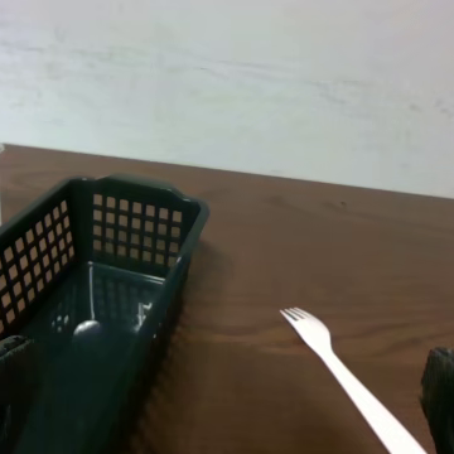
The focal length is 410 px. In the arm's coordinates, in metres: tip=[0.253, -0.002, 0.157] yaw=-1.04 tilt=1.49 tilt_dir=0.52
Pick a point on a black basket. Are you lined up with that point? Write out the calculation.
Black basket: at (69, 281)
Going straight down, the gripper lands: below the picture
Offset right in the picture: about -0.130 m
Offset up in the picture: about 0.226 m
Picture right, in the arm's axes = (cos(yaw), sin(yaw)) = (cos(-1.04), sin(-1.04)) = (0.506, -0.862)
Picture up, in the arm's axes = (-sin(yaw), cos(yaw)) = (0.862, 0.506)
Move = offset right * picture right + offset up * picture up = -0.130 * (0.506, -0.862) + 0.226 * (0.862, 0.506) = (0.129, 0.226) m
Target = tip + move = (0.253, -0.002) + (0.129, 0.226) = (0.382, 0.224) m
Distance to move = sqrt(0.129^2 + 0.226^2) = 0.260 m
Lined up (within 0.02 m)? 0.260 >= 0.02, so no
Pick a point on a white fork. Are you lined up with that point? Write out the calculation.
White fork: at (391, 433)
Going straight down, the gripper lands: below the picture
Offset right in the picture: about 0.125 m
Offset up in the picture: about 0.108 m
Picture right, in the arm's axes = (cos(yaw), sin(yaw)) = (cos(-1.04), sin(-1.04)) = (0.506, -0.862)
Picture up, in the arm's axes = (-sin(yaw), cos(yaw)) = (0.862, 0.506)
Move = offset right * picture right + offset up * picture up = 0.125 * (0.506, -0.862) + 0.108 * (0.862, 0.506) = (0.156, -0.053) m
Target = tip + move = (0.253, -0.002) + (0.156, -0.053) = (0.409, -0.055) m
Distance to move = sqrt(0.156^2 + (-0.053)^2) = 0.165 m
Lined up (within 0.02 m)? 0.165 >= 0.02, so no
